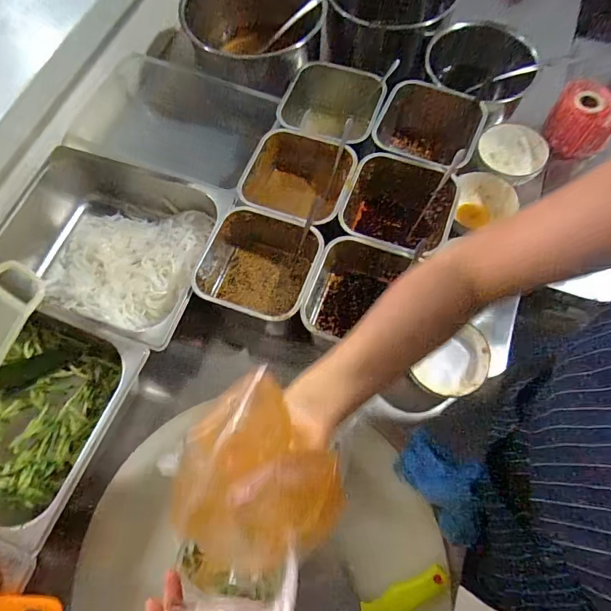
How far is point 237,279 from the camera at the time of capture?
67.9cm

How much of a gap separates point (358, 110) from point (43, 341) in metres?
0.71

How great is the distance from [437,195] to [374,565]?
1.790ft

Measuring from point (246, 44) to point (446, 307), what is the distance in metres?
0.75

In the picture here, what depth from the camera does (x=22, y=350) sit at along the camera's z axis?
2.101ft

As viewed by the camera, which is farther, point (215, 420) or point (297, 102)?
point (297, 102)

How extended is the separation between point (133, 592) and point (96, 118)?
840mm

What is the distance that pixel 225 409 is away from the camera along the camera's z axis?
1.115 ft

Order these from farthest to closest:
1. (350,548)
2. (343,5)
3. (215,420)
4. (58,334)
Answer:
(343,5), (58,334), (350,548), (215,420)

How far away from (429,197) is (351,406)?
0.44 meters

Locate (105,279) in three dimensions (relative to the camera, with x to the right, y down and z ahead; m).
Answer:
(-0.304, -0.039, 0.649)

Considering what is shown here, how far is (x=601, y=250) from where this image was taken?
35.4 cm

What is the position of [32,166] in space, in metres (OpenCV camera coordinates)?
(-0.564, -0.286, 0.884)

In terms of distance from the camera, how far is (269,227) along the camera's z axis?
2.153 ft

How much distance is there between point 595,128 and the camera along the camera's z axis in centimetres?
76.6

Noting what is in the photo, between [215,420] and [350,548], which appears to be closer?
[215,420]

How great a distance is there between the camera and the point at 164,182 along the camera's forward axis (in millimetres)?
672

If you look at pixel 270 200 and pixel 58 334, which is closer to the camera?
pixel 58 334

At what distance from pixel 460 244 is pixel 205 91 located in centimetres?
61.3

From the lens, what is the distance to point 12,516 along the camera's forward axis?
0.56m

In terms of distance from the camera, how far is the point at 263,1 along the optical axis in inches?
33.09

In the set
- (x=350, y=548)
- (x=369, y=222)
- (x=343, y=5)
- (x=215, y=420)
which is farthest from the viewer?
(x=343, y=5)

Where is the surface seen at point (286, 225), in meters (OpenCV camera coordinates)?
(-0.028, -0.121, 0.647)
